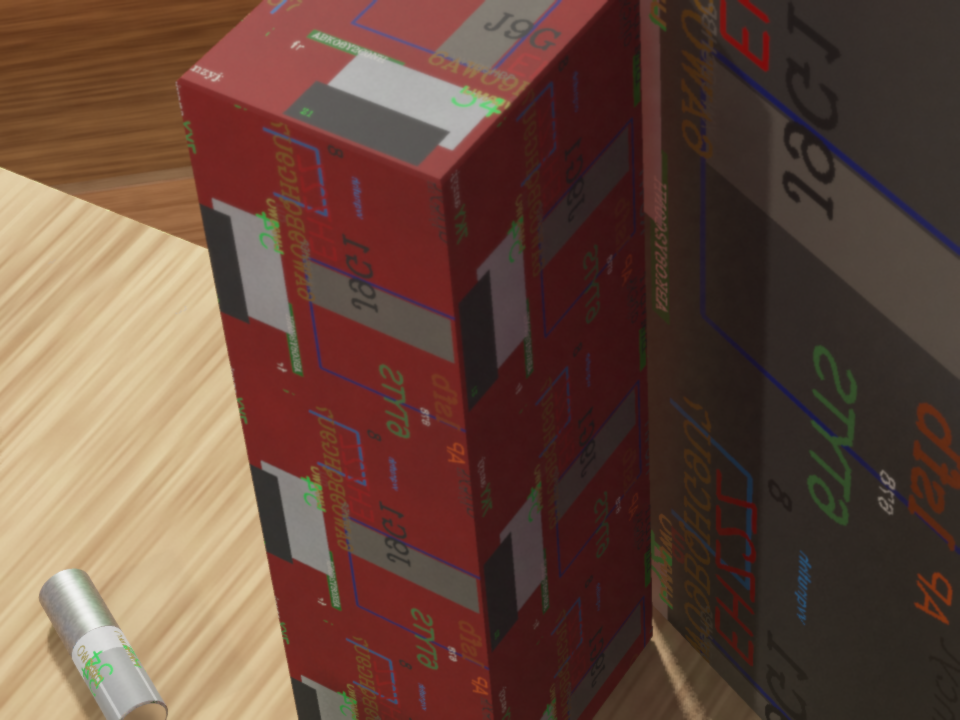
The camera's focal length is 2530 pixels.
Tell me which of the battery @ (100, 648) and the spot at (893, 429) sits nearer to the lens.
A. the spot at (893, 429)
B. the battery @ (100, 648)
A
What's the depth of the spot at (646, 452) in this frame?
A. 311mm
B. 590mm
B
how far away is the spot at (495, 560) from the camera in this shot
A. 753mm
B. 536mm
B
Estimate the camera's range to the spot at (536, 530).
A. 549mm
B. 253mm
A
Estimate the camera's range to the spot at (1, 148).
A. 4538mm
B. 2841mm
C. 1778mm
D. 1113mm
C
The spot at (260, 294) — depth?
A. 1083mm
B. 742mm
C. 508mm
C
